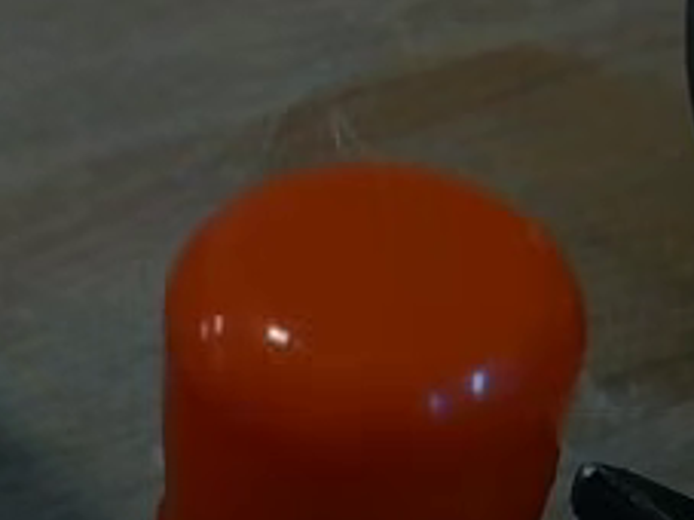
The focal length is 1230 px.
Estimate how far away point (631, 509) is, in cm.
9.7
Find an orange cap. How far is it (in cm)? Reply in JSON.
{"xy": [368, 518], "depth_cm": 7.5}
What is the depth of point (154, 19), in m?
0.28
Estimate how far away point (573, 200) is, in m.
0.23
